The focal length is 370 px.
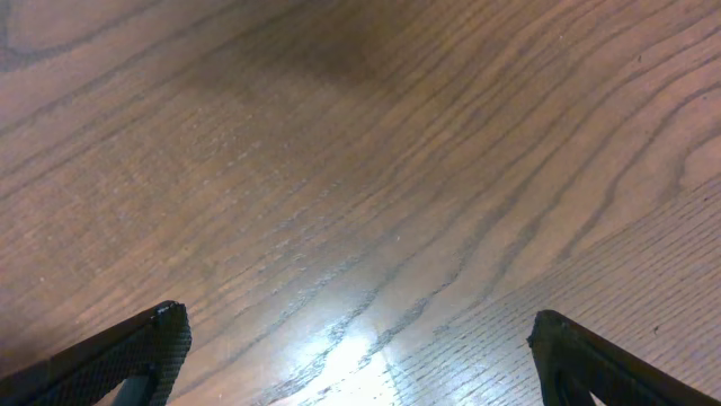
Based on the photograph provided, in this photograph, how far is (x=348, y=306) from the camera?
20.8 cm

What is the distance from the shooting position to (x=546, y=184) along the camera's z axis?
19.8cm

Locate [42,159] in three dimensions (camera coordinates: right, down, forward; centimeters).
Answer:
(-17.4, -2.3, 20.0)

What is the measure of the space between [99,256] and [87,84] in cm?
9.5

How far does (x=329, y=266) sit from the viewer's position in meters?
0.205

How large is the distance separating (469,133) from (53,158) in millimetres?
228

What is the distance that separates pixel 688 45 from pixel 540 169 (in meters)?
0.098

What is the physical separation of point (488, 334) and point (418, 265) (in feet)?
0.189

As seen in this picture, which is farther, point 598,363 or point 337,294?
point 337,294

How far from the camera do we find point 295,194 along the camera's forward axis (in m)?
0.201

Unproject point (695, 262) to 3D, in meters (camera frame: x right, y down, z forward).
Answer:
(0.189, 0.034, 0.203)

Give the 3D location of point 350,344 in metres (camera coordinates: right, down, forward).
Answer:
(-0.004, 0.082, 0.210)

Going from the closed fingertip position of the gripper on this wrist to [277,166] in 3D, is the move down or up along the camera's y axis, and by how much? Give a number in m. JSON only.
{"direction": "up", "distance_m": 0.054}

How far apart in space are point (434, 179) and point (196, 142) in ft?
0.429

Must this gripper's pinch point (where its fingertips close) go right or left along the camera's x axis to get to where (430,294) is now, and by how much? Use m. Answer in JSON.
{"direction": "right", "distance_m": 0.042}

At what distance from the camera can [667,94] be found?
0.193 meters

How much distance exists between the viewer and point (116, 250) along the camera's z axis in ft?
0.673

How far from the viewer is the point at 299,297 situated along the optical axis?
207mm

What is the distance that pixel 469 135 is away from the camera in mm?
196

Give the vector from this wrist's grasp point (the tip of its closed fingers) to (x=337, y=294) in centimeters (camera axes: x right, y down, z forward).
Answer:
(-1.1, 1.8, 11.2)

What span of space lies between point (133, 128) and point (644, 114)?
0.276m

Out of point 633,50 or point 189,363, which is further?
point 189,363

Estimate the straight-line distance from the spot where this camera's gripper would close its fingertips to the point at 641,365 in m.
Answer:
0.060

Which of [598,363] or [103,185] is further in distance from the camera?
[103,185]

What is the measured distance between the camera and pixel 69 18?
0.191 m
